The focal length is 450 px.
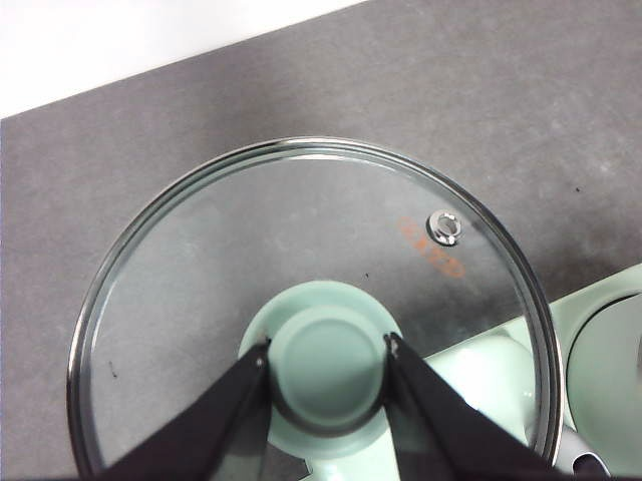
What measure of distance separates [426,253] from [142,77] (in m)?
0.339

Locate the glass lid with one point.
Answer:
(301, 300)

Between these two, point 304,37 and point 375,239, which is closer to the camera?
point 375,239

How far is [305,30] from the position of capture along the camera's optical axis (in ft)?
1.640

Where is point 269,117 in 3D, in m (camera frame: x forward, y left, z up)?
(0.464, 0.060, 0.126)

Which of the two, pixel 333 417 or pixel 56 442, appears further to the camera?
pixel 56 442

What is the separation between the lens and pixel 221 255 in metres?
0.409

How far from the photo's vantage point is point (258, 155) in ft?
0.533

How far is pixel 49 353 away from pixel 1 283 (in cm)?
8.1

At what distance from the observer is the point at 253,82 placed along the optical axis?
476 mm

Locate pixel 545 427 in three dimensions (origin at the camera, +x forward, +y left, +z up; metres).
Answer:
(0.146, -0.069, -0.060)

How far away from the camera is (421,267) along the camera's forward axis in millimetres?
413

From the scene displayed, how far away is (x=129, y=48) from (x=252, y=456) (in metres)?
0.472

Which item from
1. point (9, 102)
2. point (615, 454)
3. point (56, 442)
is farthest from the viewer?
point (9, 102)

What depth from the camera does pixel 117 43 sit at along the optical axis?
457 millimetres

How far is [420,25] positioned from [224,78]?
0.223 meters

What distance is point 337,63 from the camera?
1.597 ft

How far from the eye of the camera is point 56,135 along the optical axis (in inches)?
17.72
